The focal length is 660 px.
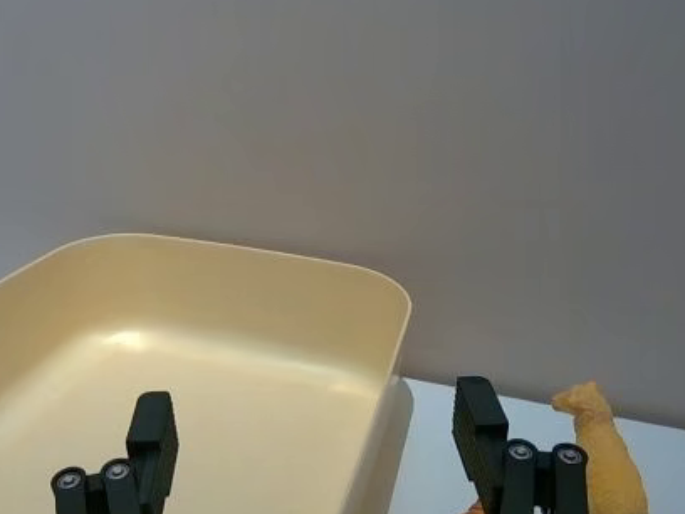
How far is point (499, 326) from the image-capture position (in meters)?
0.450

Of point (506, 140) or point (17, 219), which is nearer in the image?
point (506, 140)

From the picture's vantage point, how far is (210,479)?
0.368 meters

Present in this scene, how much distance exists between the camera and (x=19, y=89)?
0.464 meters

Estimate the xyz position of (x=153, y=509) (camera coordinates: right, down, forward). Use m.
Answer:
(-0.043, 0.057, 0.145)

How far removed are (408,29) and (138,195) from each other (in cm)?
22.4

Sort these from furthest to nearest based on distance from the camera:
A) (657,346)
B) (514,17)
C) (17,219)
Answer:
1. (17,219)
2. (657,346)
3. (514,17)

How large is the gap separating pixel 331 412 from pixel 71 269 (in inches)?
8.07

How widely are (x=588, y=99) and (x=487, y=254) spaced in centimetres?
11.1

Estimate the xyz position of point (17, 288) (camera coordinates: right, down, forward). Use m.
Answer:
(-0.210, 0.020, 0.414)

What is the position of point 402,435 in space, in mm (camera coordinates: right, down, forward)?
(36, 111, 410)

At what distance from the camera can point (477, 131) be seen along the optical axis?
1.341 ft

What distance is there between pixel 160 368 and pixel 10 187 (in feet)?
0.625

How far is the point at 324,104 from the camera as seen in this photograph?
1.387ft

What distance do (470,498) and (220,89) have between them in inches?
11.62

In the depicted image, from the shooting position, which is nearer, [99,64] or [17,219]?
[99,64]

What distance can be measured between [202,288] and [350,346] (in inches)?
4.36

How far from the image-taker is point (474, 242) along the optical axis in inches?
17.05

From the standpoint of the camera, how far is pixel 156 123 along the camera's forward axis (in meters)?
0.452

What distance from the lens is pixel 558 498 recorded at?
145mm

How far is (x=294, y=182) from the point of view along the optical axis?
446 mm

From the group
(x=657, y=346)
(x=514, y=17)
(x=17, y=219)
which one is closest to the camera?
(x=514, y=17)
